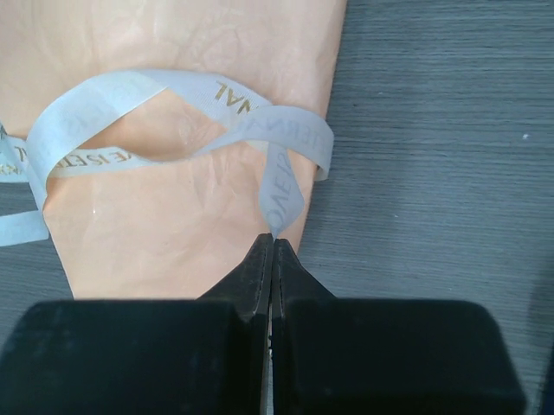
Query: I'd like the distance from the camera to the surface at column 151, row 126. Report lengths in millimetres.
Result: Roughly 197 mm.
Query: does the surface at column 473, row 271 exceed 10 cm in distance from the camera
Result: Yep.
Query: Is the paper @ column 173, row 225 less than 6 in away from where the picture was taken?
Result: Nope.
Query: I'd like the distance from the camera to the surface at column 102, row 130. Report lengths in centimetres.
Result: Roughly 19.7 cm.
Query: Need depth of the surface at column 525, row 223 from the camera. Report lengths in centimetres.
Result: Roughly 21.3 cm.
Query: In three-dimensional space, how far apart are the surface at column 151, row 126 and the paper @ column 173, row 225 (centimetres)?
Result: Roughly 6.0 cm.
